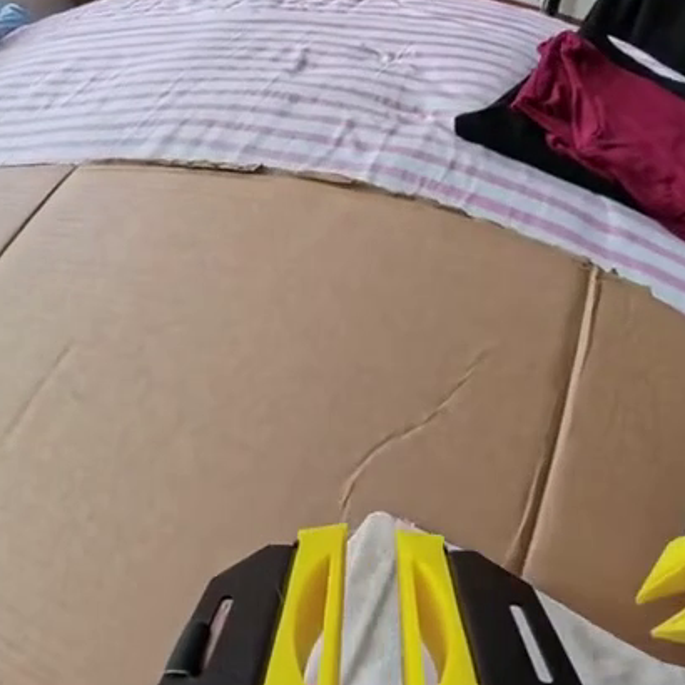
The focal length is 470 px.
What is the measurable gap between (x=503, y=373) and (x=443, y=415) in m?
0.075

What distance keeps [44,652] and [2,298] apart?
0.438 m

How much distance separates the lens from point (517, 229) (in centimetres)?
54.5

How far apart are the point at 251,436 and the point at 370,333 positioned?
0.481 ft

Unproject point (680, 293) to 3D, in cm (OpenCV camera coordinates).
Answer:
(43.0, -10.1, 54.1)

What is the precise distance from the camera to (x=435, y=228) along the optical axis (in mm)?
534

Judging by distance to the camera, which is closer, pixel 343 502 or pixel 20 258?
pixel 343 502

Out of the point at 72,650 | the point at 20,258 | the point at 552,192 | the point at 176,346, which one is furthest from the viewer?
the point at 552,192

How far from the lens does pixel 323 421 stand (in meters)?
0.399

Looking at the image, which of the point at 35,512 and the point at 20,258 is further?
the point at 20,258

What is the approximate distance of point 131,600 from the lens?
1.019 ft

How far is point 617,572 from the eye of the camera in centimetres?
31.7

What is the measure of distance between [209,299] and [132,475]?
7.63 inches

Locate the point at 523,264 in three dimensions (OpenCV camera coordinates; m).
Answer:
(0.192, -0.094, 0.506)

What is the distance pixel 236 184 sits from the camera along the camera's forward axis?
598 mm

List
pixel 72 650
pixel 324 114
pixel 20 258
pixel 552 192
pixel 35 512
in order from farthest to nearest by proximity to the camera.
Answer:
pixel 324 114, pixel 552 192, pixel 20 258, pixel 35 512, pixel 72 650

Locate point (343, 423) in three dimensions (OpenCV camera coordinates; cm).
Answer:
(0.1, 6.7, 39.7)

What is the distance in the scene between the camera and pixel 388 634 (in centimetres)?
28.3

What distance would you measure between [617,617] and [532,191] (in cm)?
55.3

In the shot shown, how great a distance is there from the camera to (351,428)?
1.294ft

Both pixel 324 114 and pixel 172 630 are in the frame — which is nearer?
pixel 172 630

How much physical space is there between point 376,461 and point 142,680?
0.852ft

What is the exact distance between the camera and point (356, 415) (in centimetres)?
40.2
